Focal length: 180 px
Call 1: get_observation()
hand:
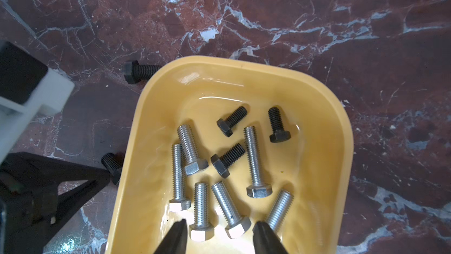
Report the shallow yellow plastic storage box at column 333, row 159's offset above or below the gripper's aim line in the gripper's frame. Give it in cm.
The shallow yellow plastic storage box at column 333, row 159 is 0.8 cm up.
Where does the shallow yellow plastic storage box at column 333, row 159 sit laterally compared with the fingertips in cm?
Best guess: 8.2 cm right.
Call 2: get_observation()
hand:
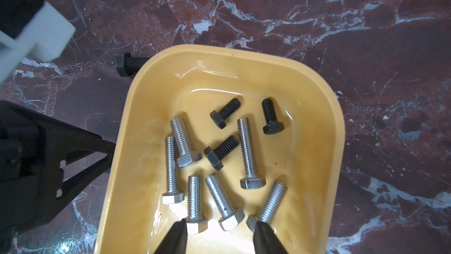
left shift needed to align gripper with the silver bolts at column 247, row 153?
No.
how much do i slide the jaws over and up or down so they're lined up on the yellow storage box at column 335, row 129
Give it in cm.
Just 7.7 cm right and 3.0 cm up.
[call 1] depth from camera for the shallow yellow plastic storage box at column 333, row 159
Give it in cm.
13.3 cm or so.
